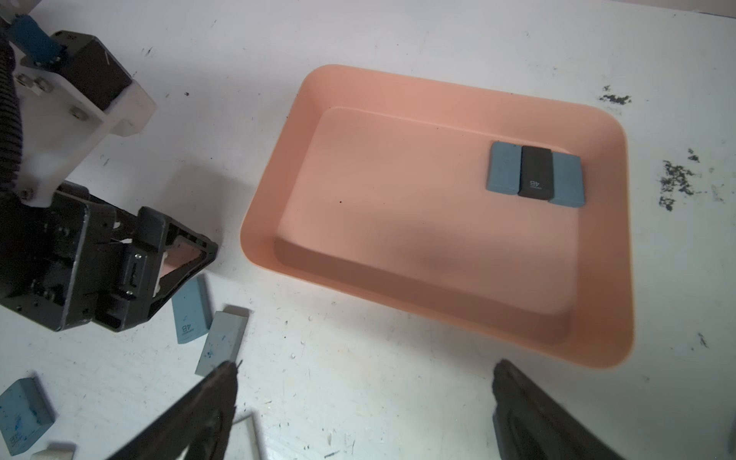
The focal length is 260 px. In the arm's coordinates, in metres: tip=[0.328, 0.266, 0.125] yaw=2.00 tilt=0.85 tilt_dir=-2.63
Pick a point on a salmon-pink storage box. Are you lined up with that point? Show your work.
Salmon-pink storage box: pixel (377, 217)
Where the gripper would land, going straight down: (380, 357)
Offset right in the picture ≈ -0.001 m
Offset up in the picture ≈ 0.106 m
Picture right, in the arm's axes = (cos(yaw), sin(yaw)) = (cos(2.00), sin(2.00)) = (-0.416, 0.909)
Picture up, in the arm's axes = (-sin(yaw), cos(yaw)) = (-0.909, -0.416)
Move = offset right * picture right + offset up * picture up = -0.001 * (-0.416, 0.909) + 0.106 * (-0.909, -0.416) = (-0.096, -0.045) m
New position = tip + move = (0.328, 0.266) + (-0.096, -0.045) = (0.232, 0.221) m
Distance to move = sqrt((-0.096)^2 + (-0.045)^2) = 0.106 m
Lined up (within 0.02 m)? 0.106 >= 0.02, so no
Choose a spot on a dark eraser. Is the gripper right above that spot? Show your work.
Dark eraser: pixel (538, 179)
Where the gripper would land, going straight down: (380, 357)
Offset right in the picture ≈ 0.138 m
Offset up in the picture ≈ 0.131 m
Picture right, in the arm's axes = (cos(yaw), sin(yaw)) = (cos(2.00), sin(2.00)) = (-0.416, 0.909)
Picture up, in the arm's axes = (-sin(yaw), cos(yaw)) = (-0.909, -0.416)
Move = offset right * picture right + offset up * picture up = 0.138 * (-0.416, 0.909) + 0.131 * (-0.909, -0.416) = (-0.176, 0.071) m
New position = tip + move = (0.328, 0.266) + (-0.176, 0.071) = (0.152, 0.337) m
Distance to move = sqrt((-0.176)^2 + 0.071^2) = 0.190 m
Lined up (within 0.02 m)? 0.190 >= 0.02, so no
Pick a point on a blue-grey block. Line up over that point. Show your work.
Blue-grey block: pixel (193, 313)
Where the gripper would land, going straight down: (380, 357)
Offset right in the picture ≈ -0.152 m
Offset up in the picture ≈ 0.029 m
Picture right, in the arm's axes = (cos(yaw), sin(yaw)) = (cos(2.00), sin(2.00)) = (-0.416, 0.909)
Picture up, in the arm's axes = (-sin(yaw), cos(yaw)) = (-0.909, -0.416)
Move = offset right * picture right + offset up * picture up = -0.152 * (-0.416, 0.909) + 0.029 * (-0.909, -0.416) = (0.037, -0.150) m
New position = tip + move = (0.328, 0.266) + (0.037, -0.150) = (0.365, 0.116) m
Distance to move = sqrt(0.037^2 + (-0.150)^2) = 0.154 m
Lined up before moving (within 0.02 m)? 0.154 >= 0.02, so no
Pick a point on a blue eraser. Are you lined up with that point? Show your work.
Blue eraser: pixel (504, 168)
Where the gripper would land, going straight down: (380, 357)
Offset right in the picture ≈ 0.113 m
Offset up in the picture ≈ 0.143 m
Picture right, in the arm's axes = (cos(yaw), sin(yaw)) = (cos(2.00), sin(2.00)) = (-0.416, 0.909)
Picture up, in the arm's axes = (-sin(yaw), cos(yaw)) = (-0.909, -0.416)
Move = offset right * picture right + offset up * picture up = 0.113 * (-0.416, 0.909) + 0.143 * (-0.909, -0.416) = (-0.177, 0.043) m
New position = tip + move = (0.328, 0.266) + (-0.177, 0.043) = (0.151, 0.309) m
Distance to move = sqrt((-0.177)^2 + 0.043^2) = 0.182 m
Lined up (within 0.02 m)? 0.182 >= 0.02, so no
